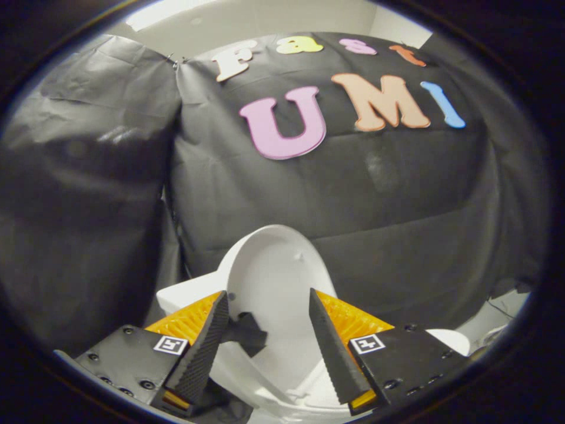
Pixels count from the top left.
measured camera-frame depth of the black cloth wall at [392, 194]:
58.8 cm
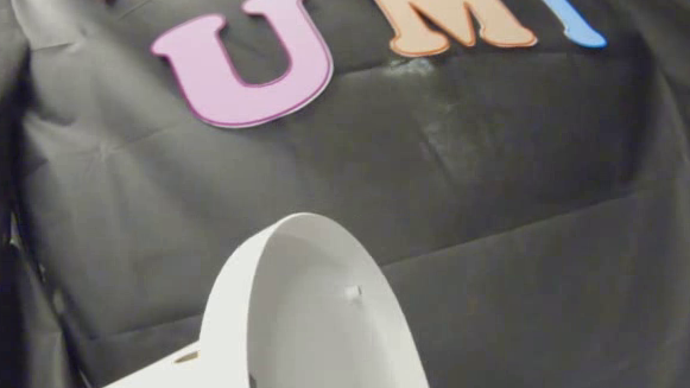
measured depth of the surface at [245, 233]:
62.2 cm
